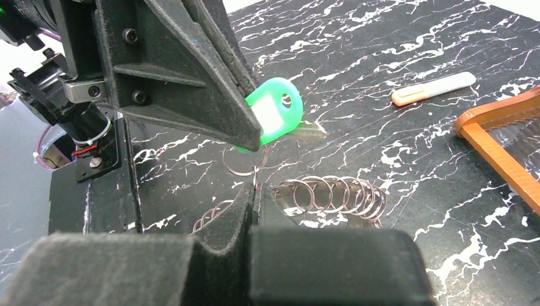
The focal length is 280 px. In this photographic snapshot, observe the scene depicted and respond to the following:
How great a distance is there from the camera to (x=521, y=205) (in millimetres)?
282

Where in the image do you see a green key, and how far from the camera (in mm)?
(274, 118), 112 mm

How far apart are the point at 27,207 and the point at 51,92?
0.598ft

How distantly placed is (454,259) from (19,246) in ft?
1.73

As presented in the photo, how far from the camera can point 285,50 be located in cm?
54.3

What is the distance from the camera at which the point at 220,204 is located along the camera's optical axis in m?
0.35

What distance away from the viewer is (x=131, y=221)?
1.189 ft

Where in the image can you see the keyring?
(333, 194)

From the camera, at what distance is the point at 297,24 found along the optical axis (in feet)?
1.97

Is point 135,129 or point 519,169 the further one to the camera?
point 135,129

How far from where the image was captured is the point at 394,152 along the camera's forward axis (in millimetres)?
351

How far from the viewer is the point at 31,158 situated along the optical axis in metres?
0.48

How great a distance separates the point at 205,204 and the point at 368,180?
206mm

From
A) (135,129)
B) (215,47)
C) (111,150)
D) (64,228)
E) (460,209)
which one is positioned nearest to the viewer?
(215,47)

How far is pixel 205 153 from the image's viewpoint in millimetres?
411

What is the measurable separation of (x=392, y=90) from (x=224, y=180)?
0.29 metres

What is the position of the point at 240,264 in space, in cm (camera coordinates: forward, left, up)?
(5.0, 0.5, -2.0)

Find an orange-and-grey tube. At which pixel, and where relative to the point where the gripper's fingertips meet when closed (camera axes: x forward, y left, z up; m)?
(433, 90), offset (0.241, -0.241, 0.111)

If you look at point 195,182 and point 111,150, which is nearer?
point 195,182

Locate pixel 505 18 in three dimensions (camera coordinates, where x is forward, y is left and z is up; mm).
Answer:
(481, -412, 240)
